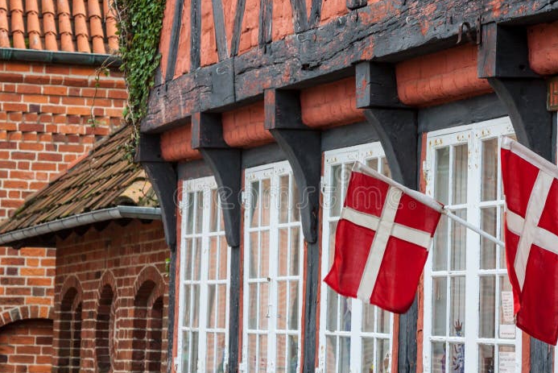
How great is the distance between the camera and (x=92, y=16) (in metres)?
28.4

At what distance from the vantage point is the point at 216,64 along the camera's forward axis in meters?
15.2

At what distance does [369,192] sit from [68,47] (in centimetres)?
1772

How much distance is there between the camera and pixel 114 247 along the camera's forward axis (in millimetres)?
21619

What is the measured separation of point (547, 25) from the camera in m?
9.94

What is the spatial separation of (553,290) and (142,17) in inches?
369

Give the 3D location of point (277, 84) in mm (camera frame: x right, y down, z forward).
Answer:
(-11, -700, 13754)

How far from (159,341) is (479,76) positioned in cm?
1064

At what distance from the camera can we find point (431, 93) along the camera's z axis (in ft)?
37.8

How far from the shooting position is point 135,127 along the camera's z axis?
17466 millimetres

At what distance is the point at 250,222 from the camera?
50.7 feet

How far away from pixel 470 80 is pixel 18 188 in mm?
17524

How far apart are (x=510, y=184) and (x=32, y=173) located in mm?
19626

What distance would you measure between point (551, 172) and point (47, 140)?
1979cm

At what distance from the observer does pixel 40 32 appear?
28.2 meters

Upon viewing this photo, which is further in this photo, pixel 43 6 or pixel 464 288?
pixel 43 6

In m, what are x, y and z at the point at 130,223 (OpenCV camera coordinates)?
(-1.54, 0.38, 20.73)

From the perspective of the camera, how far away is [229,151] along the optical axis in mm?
15694

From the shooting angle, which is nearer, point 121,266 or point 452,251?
point 452,251

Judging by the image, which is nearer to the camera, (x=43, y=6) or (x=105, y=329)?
(x=105, y=329)

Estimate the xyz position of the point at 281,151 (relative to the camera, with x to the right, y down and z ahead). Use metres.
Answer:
(0.02, -0.26, 14.76)

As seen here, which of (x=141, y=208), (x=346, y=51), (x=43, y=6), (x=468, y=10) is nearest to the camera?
(x=468, y=10)

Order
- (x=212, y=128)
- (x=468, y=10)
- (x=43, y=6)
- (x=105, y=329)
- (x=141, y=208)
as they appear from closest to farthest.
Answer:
(x=468, y=10) < (x=212, y=128) < (x=141, y=208) < (x=105, y=329) < (x=43, y=6)
